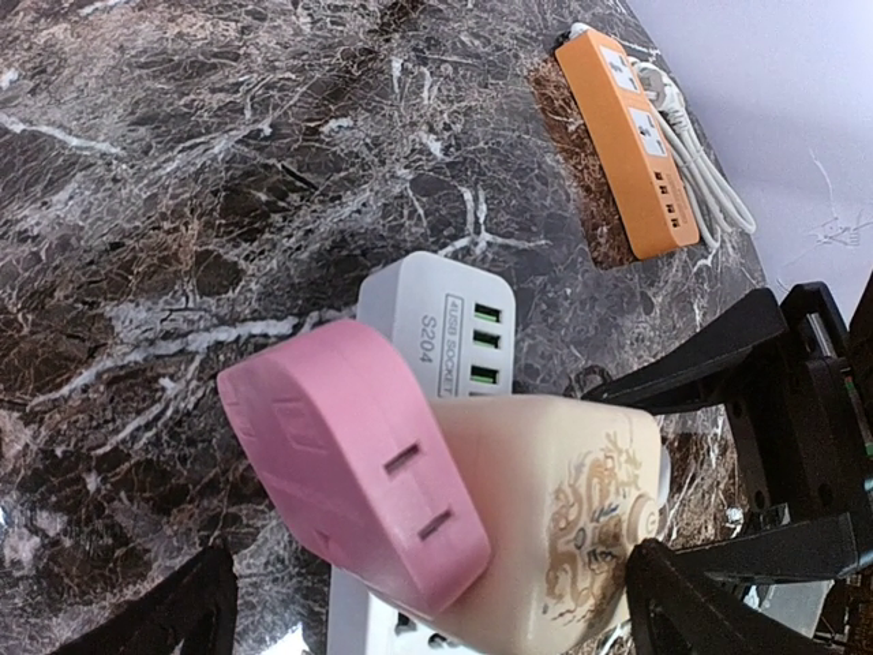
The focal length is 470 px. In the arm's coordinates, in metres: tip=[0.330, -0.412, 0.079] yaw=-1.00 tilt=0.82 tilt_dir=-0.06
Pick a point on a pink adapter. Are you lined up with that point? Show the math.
Pink adapter: pixel (329, 412)
Where the gripper would land, going straight down: (436, 577)
Error right in the image ≈ -0.032 m
Error up in the image ≈ 0.035 m
Image right, in the arm's axes = (cos(yaw), sin(yaw)) = (cos(-1.00), sin(-1.00)) = (0.540, -0.841)
Image up, in the arm's axes = (-sin(yaw), cos(yaw)) = (0.841, 0.540)
Move = error right × image right + error up × image up = -0.032 × (0.540, -0.841) + 0.035 × (0.841, 0.540) = (0.012, 0.046) m
Goal = tip + move = (0.330, -0.412) + (0.012, 0.046) = (0.342, -0.366) m
Distance to move = √(0.012² + 0.046²) = 0.048 m
Lined up (within 0.02 m)? 0.048 ≥ 0.02, so no
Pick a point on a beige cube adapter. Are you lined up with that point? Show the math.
Beige cube adapter: pixel (559, 471)
Where the gripper would land, going straight down: (436, 577)
Error right in the image ≈ 0.011 m
Error up in the image ≈ 0.024 m
Image right, in the arm's axes = (cos(yaw), sin(yaw)) = (cos(-1.00), sin(-1.00)) = (0.540, -0.841)
Image up, in the arm's axes = (-sin(yaw), cos(yaw)) = (0.841, 0.540)
Move = error right × image right + error up × image up = 0.011 × (0.540, -0.841) + 0.024 × (0.841, 0.540) = (0.026, 0.004) m
Goal = tip + move = (0.330, -0.412) + (0.026, 0.004) = (0.356, -0.408) m
Distance to move = √(0.026² + 0.004²) = 0.026 m
Lined up (within 0.02 m)? 0.026 ≥ 0.02, so no
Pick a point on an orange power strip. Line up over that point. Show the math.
Orange power strip: pixel (617, 109)
Where the gripper would land, going straight down: (436, 577)
Error right in the image ≈ 0.165 m
Error up in the image ≈ 0.220 m
Image right, in the arm's axes = (cos(yaw), sin(yaw)) = (cos(-1.00), sin(-1.00)) = (0.540, -0.841)
Image up, in the arm's axes = (-sin(yaw), cos(yaw)) = (0.841, 0.540)
Move = error right × image right + error up × image up = 0.165 × (0.540, -0.841) + 0.220 × (0.841, 0.540) = (0.274, -0.020) m
Goal = tip + move = (0.330, -0.412) + (0.274, -0.020) = (0.604, -0.432) m
Distance to move = √(0.274² + (-0.020)²) = 0.275 m
Already lined up (within 0.02 m)? 0.275 ≥ 0.02, so no
